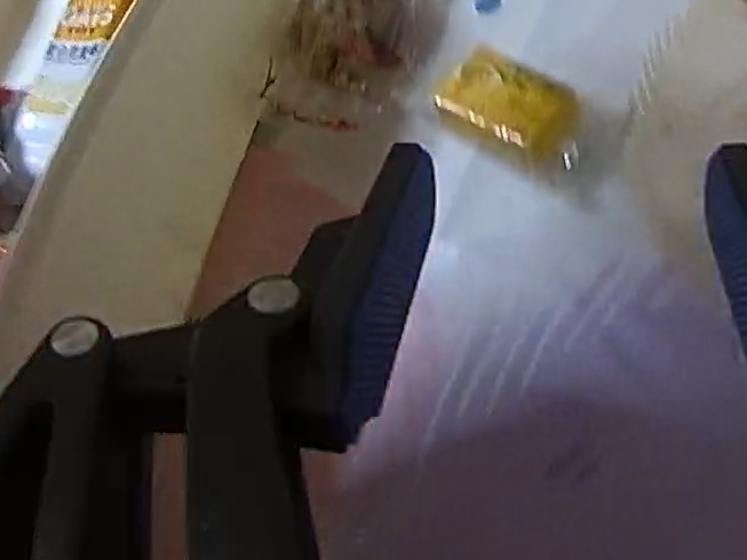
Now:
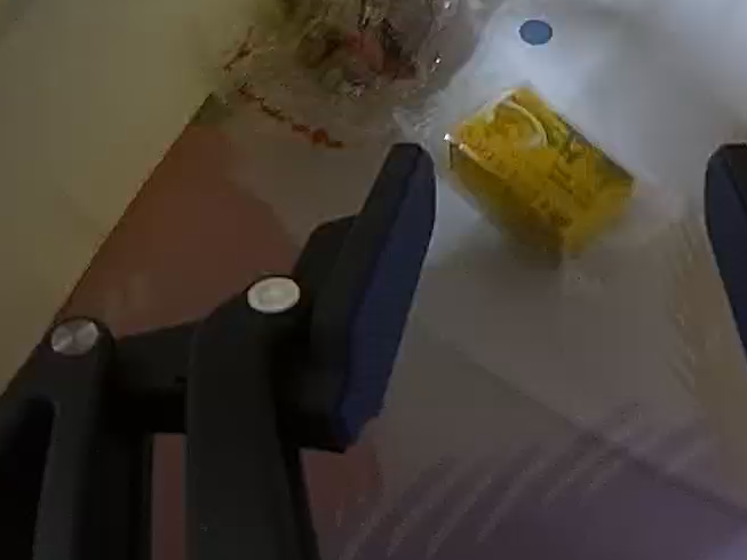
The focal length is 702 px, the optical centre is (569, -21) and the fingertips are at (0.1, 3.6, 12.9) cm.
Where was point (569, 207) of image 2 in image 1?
[526, 122]
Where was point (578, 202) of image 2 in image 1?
[532, 117]
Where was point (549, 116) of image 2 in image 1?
[502, 62]
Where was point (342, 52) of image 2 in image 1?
[343, 59]
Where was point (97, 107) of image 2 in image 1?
[176, 151]
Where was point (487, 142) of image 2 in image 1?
[459, 93]
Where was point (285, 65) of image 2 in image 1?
[304, 82]
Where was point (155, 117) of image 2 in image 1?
[220, 152]
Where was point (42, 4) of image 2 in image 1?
[115, 99]
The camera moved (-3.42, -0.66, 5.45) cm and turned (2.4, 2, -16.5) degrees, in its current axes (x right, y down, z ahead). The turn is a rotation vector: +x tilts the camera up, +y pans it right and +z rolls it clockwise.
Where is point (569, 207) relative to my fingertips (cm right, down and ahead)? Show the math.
Same point in image 1: (526, 122)
Lens distortion: small
Corrected for the turn = (526, 122) rotated by (-2.4, -2, 16.5) degrees = (458, 131)
Parallax in x = 458 − 569 = -111 px
Pixels from centre = 458 − 569 = -111 px
Depth = (focal length × move right − pixels from centre × move ahead) ÷ parallax = (702 × (-3.42) − (-111) × 5.45) ÷ (-111) = (-2400.84 − (-604.95)) ÷ (-111) = -1795.89 ÷ (-111) = 16.2 cm
Right of the camera = (x − centre x) × depth ÷ focal length = (569 − 569) × 16.2 ÷ 702 = 0.0 cm
Down from the camera = (y − centre y) × depth ÷ focal length = (207 − (-21)) × 16.2 ÷ 702 = 5.3 cm
From the fingertips = (right, down, depth) − fingertips = (0.0, 5.3, 16.2) − (0.1, 3.6, 12.9) = (-0.1, 1.7, 3.3) cm
Would the fingertips close on that exact spot? no
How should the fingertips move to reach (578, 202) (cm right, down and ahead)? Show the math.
Same point in image 1: (532, 117)
Lens distortion: small
Corrected for the turn = (532, 117) rotated by (-2.4, -2, 16.5) degrees = (465, 128)
Parallax in x = 465 − 578 = -113 px
Pixels from centre = 465 − 569 = -104 px
Depth = (focal length × move right − pixels from centre × move ahead) ÷ parallax = (702 × (-3.42) − (-104) × 5.45) ÷ (-113) = (-2400.84 − (-566.8)) ÷ (-113) = -1834.04 ÷ (-113) = 16.2 cm
Right of the camera ≈ 0.2 cm
Down from the camera ≈ 5.3 cm
From the fingertips = (right, down, depth) − fingertips = (0.2, 5.3, 16.2) − (0.1, 3.6, 12.9) = (0.1, 1.7, 3.3) cm
Would the fingertips close on that exact spot? no
